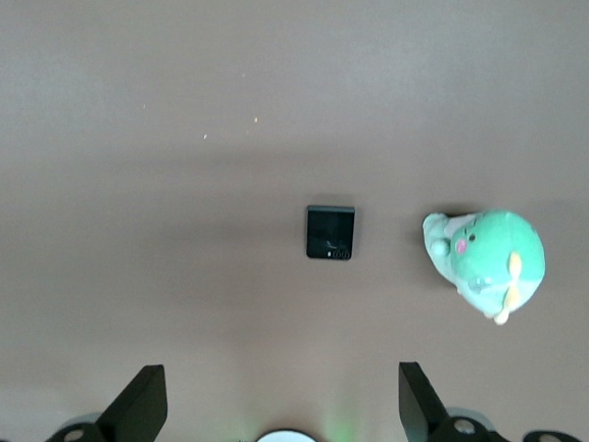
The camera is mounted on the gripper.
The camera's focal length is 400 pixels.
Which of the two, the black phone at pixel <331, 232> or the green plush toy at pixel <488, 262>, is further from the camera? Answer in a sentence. Comparing how far the black phone at pixel <331, 232> and the green plush toy at pixel <488, 262> are from the camera, the farther is the black phone.
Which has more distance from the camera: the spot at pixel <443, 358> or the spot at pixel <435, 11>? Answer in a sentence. As for the spot at pixel <435, 11> and the spot at pixel <443, 358>, the farther away is the spot at pixel <443, 358>.
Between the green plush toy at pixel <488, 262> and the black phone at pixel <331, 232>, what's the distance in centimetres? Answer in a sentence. Going straight from the green plush toy at pixel <488, 262> to the black phone at pixel <331, 232> covers 23.9 cm.
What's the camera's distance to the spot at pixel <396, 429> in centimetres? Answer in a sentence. The spot at pixel <396, 429> is at a depth of 71.8 cm.
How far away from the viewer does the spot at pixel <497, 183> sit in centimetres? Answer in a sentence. The spot at pixel <497, 183> sits 56.8 cm from the camera.
